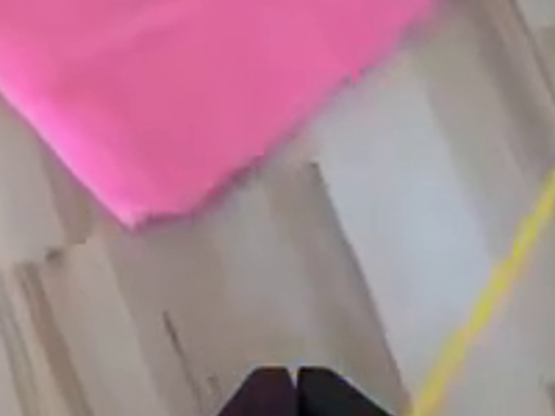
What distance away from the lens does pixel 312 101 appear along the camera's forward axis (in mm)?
341

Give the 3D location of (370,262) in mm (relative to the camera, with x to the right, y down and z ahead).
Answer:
(34, 20, 335)

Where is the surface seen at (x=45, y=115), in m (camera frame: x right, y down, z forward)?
(-0.090, -0.036, 0.343)

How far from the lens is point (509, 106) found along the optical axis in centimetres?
33.8

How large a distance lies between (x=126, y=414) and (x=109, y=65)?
134mm

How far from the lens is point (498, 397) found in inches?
12.83

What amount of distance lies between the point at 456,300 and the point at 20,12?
201 mm

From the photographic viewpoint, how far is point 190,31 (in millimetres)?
346

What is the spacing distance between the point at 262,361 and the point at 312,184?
69 millimetres

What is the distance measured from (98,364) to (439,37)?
0.584ft

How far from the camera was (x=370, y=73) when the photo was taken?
0.34m

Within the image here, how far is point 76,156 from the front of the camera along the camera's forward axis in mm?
340

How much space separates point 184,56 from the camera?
13.59 inches

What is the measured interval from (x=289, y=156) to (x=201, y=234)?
0.04 metres

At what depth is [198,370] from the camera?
1.096 ft

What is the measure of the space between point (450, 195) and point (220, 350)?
0.10 m

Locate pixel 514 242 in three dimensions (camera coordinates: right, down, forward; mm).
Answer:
(85, 13, 332)

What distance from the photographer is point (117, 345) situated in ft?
1.11
